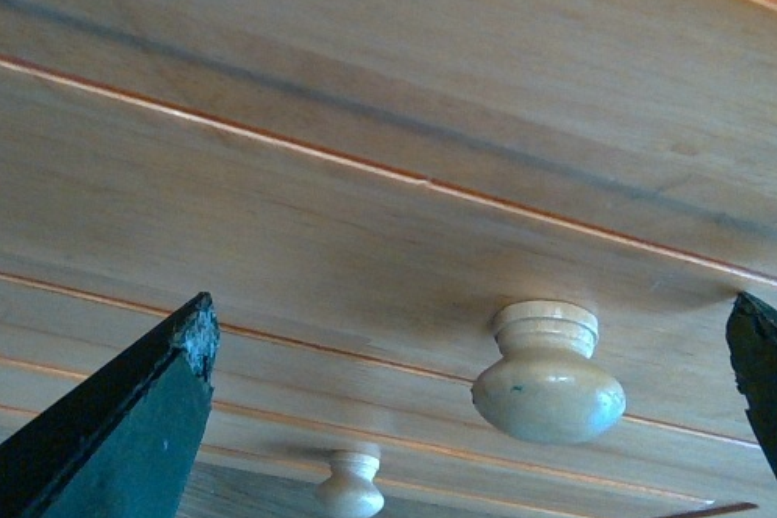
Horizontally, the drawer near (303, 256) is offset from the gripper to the left.
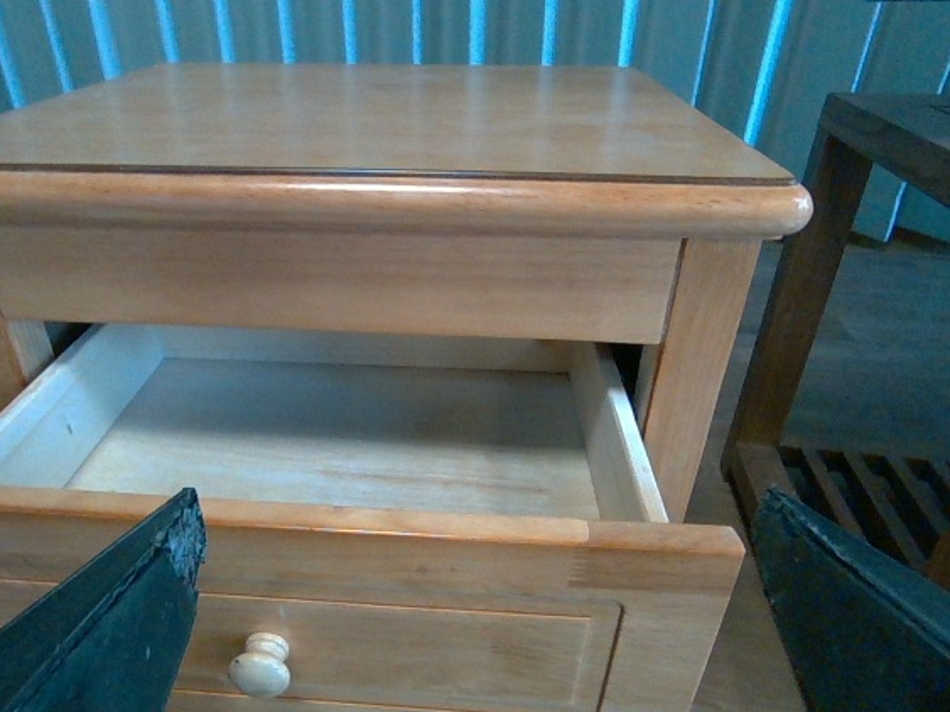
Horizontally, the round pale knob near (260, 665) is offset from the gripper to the left.
